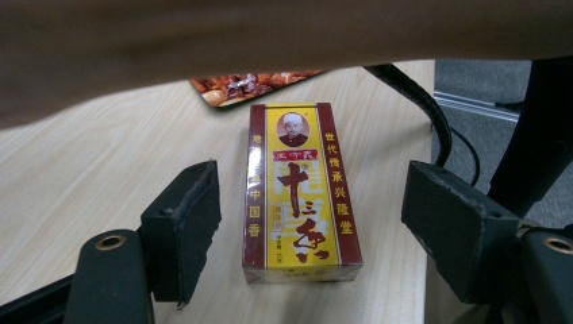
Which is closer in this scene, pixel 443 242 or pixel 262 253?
pixel 443 242

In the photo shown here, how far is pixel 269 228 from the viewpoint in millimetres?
150

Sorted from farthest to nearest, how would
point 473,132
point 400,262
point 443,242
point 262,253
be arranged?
point 473,132 > point 400,262 > point 262,253 > point 443,242

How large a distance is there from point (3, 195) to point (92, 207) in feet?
0.203

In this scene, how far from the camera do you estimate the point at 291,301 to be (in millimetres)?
151

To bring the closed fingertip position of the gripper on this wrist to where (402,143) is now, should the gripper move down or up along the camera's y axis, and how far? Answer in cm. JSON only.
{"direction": "up", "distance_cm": 2.1}

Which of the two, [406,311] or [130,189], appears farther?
[130,189]

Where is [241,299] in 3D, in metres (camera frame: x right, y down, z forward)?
(-0.024, 0.071, 0.152)

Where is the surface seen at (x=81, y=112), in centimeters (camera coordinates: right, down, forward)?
(-16.9, -4.1, 24.0)

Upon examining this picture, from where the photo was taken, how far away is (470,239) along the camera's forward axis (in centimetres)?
7.0

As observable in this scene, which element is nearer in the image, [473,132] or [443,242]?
[443,242]

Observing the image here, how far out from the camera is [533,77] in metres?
0.306

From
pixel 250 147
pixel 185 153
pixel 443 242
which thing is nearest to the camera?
pixel 443 242

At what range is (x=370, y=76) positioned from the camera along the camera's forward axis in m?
0.274

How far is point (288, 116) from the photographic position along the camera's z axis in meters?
0.203

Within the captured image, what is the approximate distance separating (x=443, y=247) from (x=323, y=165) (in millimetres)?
101

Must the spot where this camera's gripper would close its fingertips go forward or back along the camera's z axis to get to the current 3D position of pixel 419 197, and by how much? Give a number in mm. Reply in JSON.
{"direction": "back", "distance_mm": 21}

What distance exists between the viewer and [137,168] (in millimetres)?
205

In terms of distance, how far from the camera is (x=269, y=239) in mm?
147

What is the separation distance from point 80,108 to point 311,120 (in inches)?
7.67

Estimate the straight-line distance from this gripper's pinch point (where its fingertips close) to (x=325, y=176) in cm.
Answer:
5.9

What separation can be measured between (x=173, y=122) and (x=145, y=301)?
0.204m

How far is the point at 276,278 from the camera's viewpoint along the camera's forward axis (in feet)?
0.489

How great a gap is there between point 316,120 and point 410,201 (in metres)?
0.113

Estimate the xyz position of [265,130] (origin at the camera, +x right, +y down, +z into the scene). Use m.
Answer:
(-0.014, -0.021, 0.195)

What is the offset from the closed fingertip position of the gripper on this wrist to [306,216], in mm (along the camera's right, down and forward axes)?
(1, 21, 41)

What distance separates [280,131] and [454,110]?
1.269 metres
